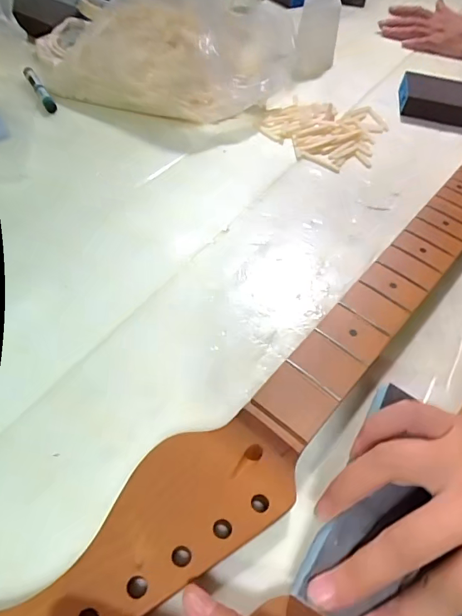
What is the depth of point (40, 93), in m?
0.486
